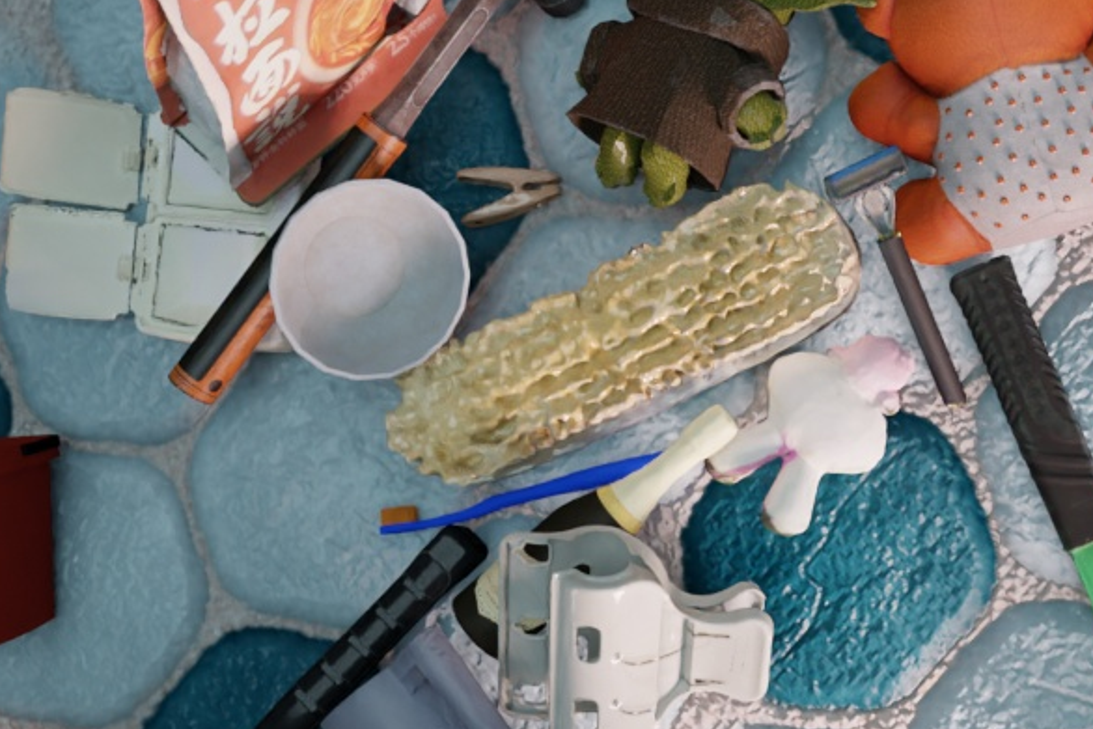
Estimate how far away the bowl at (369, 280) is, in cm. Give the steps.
Opposite edges: (370, 178), (370, 381)
Actual span across the line of sight ≈ 10.7 cm
Apparent span = 381 - 178 = 203 px
Focal length ≈ 1710 px
Distance from the camera = focal length * actual span / apparent span = 1710 * 10.7 / 203 = 90.1 cm
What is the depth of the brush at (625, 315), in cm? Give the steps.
Opposite edges: (405, 460), (846, 222)
Actual span across the line of sight ≈ 27.1 cm
Apparent span = sqrt((846 - 405)^2 + (460 - 222)^2) = 501 px
Distance from the camera = focal length * actual span / apparent span = 1710 * 27.1 / 501 = 92.5 cm
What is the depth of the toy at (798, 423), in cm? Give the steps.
Opposite edges: (908, 354), (762, 517)
Actual span across the line of sight ≈ 11.7 cm
Apparent span = sqrt((908 - 762)^2 + (517 - 354)^2) = 219 px
Distance from the camera = focal length * actual span / apparent span = 1710 * 11.7 / 219 = 91.4 cm
